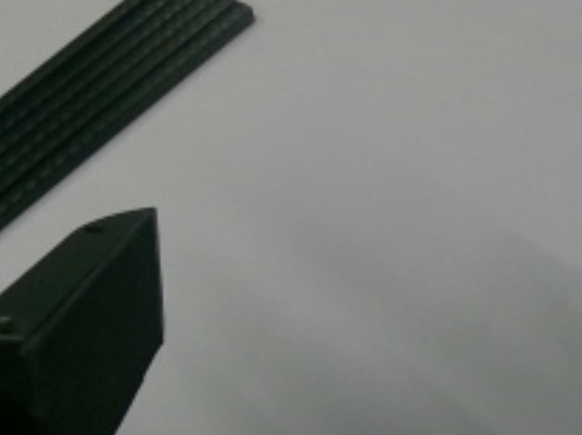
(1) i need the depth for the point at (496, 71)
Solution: 18.2 cm
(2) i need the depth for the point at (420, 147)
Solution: 17.0 cm
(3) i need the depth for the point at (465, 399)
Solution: 13.4 cm
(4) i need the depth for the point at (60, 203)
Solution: 17.4 cm
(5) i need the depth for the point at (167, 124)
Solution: 18.5 cm
